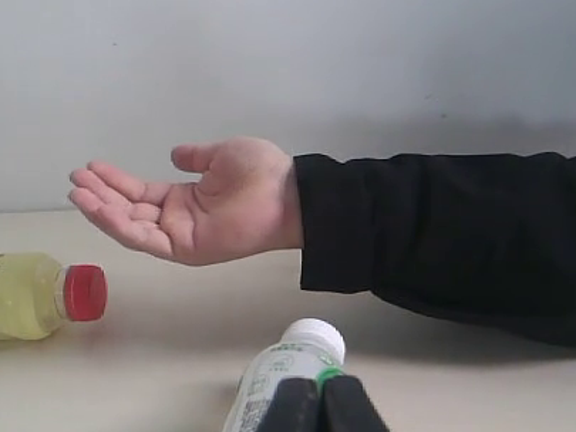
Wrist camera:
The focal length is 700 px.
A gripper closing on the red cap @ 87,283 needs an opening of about 0.031 m.
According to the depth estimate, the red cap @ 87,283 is 0.497 m from the camera.
